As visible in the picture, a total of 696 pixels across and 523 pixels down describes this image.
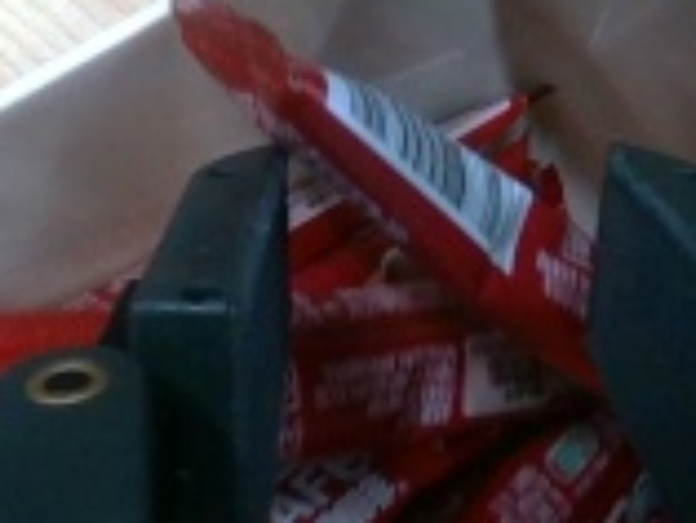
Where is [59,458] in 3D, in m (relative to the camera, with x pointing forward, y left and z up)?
(0.061, 0.018, -0.012)

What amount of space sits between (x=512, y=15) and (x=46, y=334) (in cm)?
9.3

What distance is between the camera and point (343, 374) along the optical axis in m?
0.114

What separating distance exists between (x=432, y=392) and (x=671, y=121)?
0.061m

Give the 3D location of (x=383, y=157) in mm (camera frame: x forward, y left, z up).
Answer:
(95, -3, 10)

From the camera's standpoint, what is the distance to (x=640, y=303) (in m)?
0.088

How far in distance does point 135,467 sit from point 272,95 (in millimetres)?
40

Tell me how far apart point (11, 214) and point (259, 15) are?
0.036 m

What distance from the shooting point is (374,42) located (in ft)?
0.444

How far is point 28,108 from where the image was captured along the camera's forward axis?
0.095 m

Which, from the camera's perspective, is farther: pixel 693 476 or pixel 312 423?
pixel 312 423

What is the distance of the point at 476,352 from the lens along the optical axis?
0.391 ft

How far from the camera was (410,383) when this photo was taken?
0.406 feet

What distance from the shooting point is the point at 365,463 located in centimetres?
12.8

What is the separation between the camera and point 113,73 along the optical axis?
10.0 cm

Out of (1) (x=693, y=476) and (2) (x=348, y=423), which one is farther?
(2) (x=348, y=423)

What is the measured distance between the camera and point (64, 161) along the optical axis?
0.350ft

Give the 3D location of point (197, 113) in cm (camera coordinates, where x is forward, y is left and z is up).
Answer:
(11.7, 1.8, 1.8)

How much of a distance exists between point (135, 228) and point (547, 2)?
0.244ft

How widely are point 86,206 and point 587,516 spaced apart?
0.270ft
